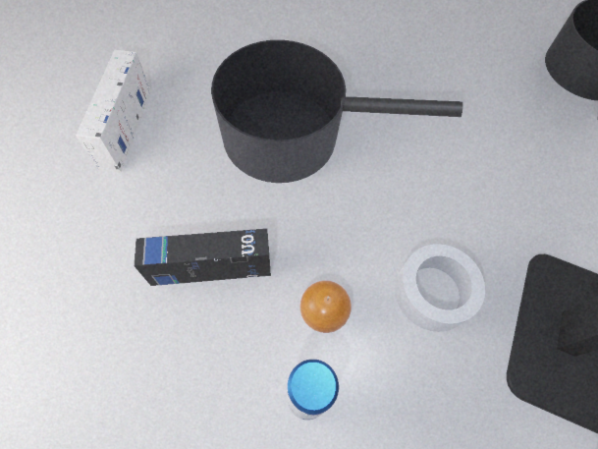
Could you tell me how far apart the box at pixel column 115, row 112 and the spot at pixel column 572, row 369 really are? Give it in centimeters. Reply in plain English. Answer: Around 73.9 cm.
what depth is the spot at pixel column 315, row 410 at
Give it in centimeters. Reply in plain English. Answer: Close to 43.9 cm.
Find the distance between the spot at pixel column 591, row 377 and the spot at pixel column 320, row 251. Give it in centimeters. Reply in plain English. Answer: Straight line: 39.8 cm.
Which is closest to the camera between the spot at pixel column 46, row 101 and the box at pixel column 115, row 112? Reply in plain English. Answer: The box at pixel column 115, row 112.
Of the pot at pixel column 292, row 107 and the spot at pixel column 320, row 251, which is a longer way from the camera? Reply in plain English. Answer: The more distant is the pot at pixel column 292, row 107.
